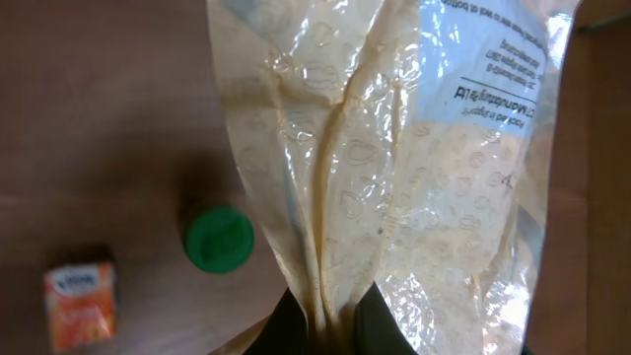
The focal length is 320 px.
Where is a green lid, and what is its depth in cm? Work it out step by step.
Position in the image: (220, 232)
Opposite edges: (185, 239), (253, 239)
Apparent span = 253 - 185 = 68 px
True span ≈ 6.5 cm
Distance from the camera = focal length * true span / apparent span = 320 * 6.5 / 68 = 30.6 cm
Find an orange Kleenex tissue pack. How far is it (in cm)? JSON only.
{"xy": [77, 284], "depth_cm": 30.9}
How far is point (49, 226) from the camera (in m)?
0.320
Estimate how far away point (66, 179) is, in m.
0.327
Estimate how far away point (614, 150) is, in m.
0.730
